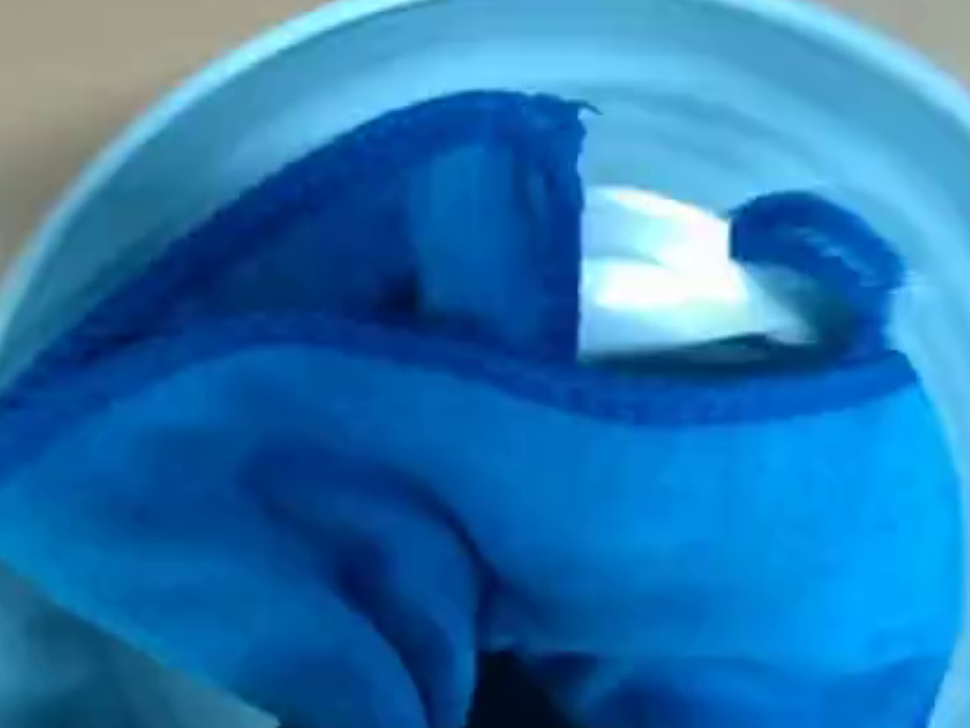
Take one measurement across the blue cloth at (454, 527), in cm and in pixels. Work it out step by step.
Real size ≈ 12.8 cm
Endpoints: (117, 634), (914, 383)
Size in the image = √((914 − 117)² + (634 − 383)²) = 836 px
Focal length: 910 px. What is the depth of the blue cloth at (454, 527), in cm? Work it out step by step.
Distance from the camera = focal length × real size / size in the image = 910 × 12.8 / 836 = 13.9 cm
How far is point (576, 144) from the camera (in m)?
0.142
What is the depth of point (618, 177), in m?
0.150
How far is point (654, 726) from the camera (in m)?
0.137
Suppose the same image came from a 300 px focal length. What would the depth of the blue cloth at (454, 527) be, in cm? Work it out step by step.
Distance from the camera = focal length × real size / size in the image = 300 × 12.8 / 836 = 4.6 cm
